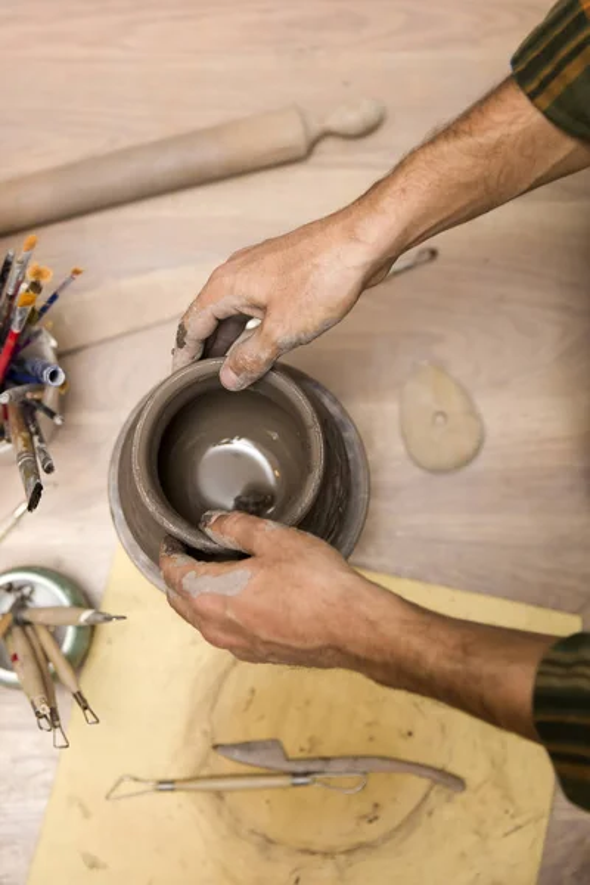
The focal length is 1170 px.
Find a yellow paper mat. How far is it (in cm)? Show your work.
Pixel: (309, 719)
Edge pixels: (65, 754), (552, 785)
Apparent size = √((552 − 65)² + (785 − 754)²) = 488 px
Actual size ≈ 38.0 cm
Distance from the camera = focal length × actual size ÷ apparent size = 1170 × 38.0 ÷ 488 = 91.1 cm
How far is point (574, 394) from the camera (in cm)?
97.6
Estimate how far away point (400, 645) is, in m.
0.745
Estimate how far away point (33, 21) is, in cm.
101.1
